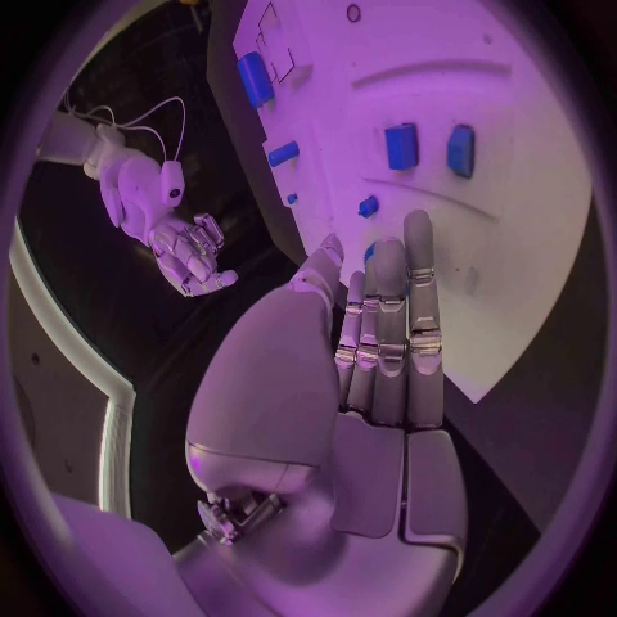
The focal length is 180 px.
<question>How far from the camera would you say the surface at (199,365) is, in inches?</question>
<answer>31.9 inches</answer>
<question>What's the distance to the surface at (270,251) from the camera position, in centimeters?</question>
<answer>108.4 centimeters</answer>
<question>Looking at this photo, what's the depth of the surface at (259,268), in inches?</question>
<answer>41.5 inches</answer>
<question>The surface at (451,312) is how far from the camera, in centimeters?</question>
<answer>12.5 centimeters</answer>
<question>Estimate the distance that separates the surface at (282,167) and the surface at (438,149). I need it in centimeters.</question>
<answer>23.6 centimeters</answer>
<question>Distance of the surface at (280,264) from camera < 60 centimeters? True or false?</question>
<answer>False</answer>
